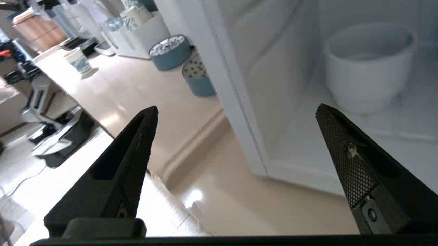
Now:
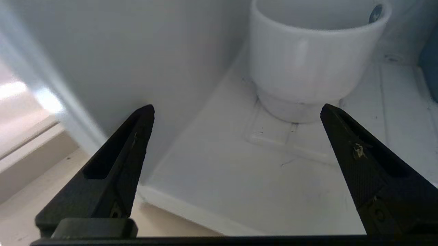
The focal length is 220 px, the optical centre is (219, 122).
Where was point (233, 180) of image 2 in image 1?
[326, 154]
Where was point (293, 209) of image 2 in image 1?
hidden
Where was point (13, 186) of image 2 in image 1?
[182, 177]
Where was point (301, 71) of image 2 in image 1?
[360, 82]
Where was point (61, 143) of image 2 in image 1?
[201, 149]
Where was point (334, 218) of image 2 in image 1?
hidden
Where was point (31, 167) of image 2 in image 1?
[189, 165]
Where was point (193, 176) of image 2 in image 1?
[299, 154]
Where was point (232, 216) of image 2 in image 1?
[329, 173]
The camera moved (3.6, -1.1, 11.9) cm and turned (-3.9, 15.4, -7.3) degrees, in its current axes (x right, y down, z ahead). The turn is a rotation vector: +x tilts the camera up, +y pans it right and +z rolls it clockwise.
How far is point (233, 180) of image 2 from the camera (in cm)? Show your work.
In image 1: (326, 154)
Lens distortion: small
With the camera's turn undone = (326, 154) rotated by (3.9, -15.4, 7.3) degrees = (256, 145)
Shift in y = 145 − 180 = -35 px
Pixels from centre = 145 − 122 = 23 px
Depth = (focal length × move down − pixels from centre × move ahead) ÷ shift = (220 × (-1.1) − 23 × 11.9) ÷ (-35) = (-242 − 273.7) ÷ (-35) = -515.7 ÷ (-35) = 14.7 cm
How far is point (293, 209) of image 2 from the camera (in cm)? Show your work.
In image 1: hidden, so can't triangulate
Estimated depth ≈ 13.5 cm
